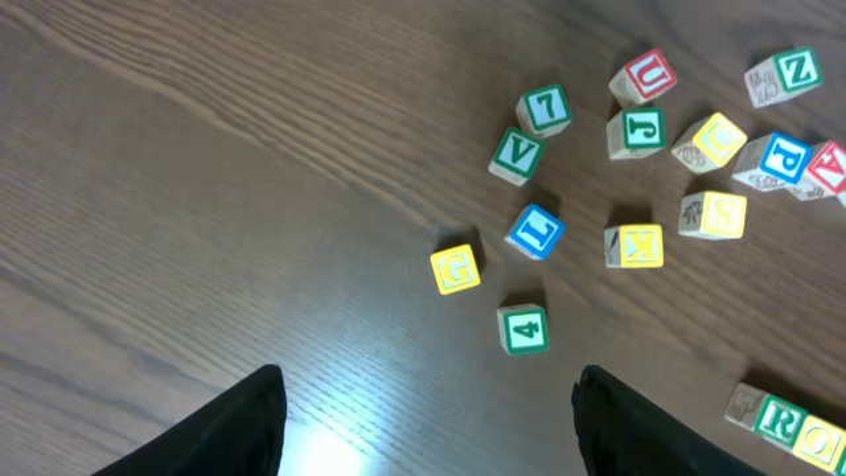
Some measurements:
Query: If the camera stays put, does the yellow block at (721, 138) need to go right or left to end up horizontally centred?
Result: Left
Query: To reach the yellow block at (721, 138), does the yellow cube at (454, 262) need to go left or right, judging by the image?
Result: Right
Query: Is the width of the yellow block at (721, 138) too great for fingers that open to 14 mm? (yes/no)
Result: Yes
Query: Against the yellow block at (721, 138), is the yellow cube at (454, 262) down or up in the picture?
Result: Down
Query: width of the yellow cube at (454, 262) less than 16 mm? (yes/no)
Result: No
